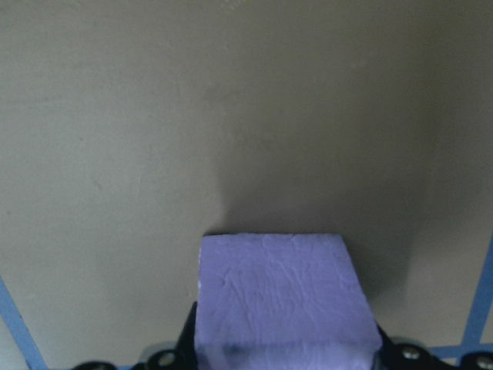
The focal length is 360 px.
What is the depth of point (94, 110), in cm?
13.4
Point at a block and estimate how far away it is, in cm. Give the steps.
Position in the image: (283, 304)
Endpoints: (198, 301), (367, 301)
Size in pixels = 367 - 198 = 169 px
Real size: about 5.8 cm
Depth = focal length * real size / size in pixels = 360 * 5.8 / 169 = 12.4 cm
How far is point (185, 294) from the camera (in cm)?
17.6
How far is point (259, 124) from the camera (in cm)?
13.6
